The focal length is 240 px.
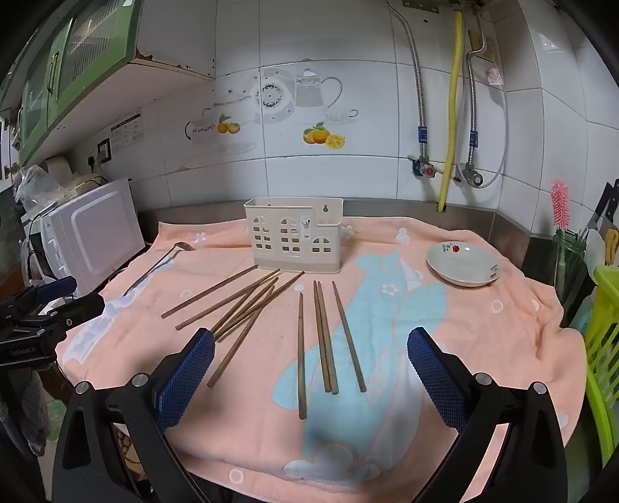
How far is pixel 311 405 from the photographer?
0.243m

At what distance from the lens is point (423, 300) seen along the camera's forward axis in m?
0.393

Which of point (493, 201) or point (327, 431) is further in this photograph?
point (493, 201)

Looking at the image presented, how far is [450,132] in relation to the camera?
1.390ft

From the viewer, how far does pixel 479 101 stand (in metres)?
0.380

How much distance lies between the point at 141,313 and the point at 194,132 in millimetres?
483

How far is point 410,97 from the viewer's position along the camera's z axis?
0.427 meters

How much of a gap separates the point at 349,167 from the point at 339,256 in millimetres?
232

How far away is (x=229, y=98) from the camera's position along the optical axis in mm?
477

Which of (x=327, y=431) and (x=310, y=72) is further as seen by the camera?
(x=310, y=72)

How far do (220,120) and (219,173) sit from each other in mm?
148

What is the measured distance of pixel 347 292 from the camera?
43.4 cm

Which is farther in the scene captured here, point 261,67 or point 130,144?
point 130,144

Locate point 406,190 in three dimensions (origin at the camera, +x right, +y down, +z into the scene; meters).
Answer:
(0.248, -0.184, 0.549)

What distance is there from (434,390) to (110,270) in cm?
74.8

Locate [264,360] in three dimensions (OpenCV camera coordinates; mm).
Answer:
(-62, 134, 305)

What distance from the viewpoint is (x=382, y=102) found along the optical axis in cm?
44.7
